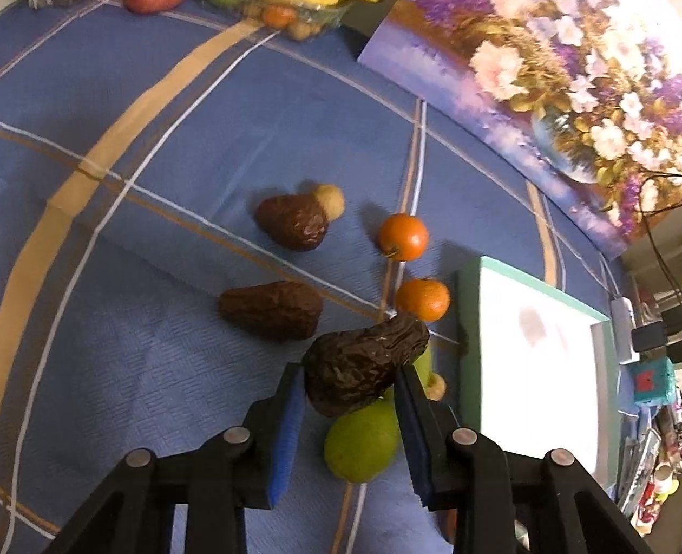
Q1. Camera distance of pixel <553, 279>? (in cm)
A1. Approx. 34.6 cm.

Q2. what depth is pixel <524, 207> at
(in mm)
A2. Approx. 377 mm.

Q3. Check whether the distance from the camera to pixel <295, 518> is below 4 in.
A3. Nope.

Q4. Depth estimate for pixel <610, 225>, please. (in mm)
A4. Approx. 443 mm.

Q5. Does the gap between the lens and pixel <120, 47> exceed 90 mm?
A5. Yep.

